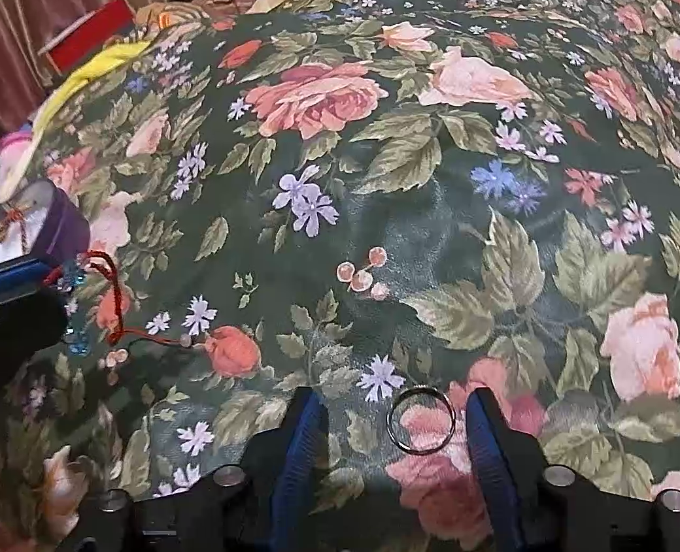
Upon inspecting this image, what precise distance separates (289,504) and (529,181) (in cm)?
12.5

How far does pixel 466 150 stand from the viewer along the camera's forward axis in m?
0.14

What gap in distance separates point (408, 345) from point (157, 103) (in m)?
0.21

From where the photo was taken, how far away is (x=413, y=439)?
116 mm

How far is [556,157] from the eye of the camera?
0.440ft

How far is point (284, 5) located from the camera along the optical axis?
410mm

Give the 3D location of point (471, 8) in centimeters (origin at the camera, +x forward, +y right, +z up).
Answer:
(36.9, 13.8, 30.8)

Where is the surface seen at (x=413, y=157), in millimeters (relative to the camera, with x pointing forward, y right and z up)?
(143, 26, 44)

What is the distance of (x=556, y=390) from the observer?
0.11 m

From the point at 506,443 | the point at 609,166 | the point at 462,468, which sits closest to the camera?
the point at 506,443

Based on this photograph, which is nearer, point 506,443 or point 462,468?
point 506,443

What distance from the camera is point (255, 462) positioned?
8.3 cm

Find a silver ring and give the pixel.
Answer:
[420,417]

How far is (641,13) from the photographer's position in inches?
12.55

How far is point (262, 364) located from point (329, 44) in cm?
16.5

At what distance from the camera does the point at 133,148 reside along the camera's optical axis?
209 mm

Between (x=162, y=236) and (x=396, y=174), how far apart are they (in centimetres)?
10.6

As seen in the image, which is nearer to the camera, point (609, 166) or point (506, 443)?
point (506, 443)
